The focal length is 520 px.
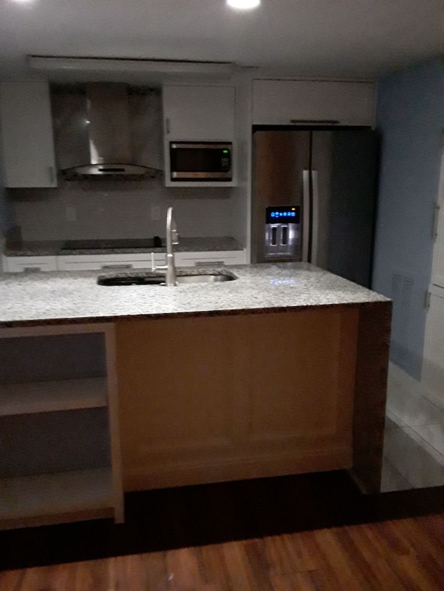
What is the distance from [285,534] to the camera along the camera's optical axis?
2.07 meters

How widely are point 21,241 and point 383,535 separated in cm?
354

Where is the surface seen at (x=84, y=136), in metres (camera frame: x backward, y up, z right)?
(-4.25, 1.30, -1.12)

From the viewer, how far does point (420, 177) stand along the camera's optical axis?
3.54 meters

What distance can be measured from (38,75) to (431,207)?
9.57 feet

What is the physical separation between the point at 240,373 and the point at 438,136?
213 cm

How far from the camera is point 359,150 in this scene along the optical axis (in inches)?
154

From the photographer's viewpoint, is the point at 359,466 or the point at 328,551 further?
the point at 359,466

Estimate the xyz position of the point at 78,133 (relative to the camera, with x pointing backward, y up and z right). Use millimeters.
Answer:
(-4246, 1328, -1178)

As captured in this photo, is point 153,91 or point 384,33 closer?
point 384,33

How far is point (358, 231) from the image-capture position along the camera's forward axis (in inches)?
160

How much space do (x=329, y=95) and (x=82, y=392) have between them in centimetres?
301

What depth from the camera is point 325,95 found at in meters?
3.94

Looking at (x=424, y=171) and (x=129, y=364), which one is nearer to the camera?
(x=129, y=364)

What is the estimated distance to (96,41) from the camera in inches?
116

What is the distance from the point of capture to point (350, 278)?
415cm

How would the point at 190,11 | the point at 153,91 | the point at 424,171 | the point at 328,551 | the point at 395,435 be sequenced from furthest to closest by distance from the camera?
the point at 153,91, the point at 424,171, the point at 395,435, the point at 190,11, the point at 328,551

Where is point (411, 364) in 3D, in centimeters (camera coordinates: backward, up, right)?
(-376, -50, 138)

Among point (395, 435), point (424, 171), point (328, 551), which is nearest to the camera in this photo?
point (328, 551)

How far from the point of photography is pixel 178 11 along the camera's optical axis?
2.40 m

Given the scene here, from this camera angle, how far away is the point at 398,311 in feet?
12.7

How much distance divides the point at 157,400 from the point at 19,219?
8.82 feet

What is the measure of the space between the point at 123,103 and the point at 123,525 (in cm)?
306
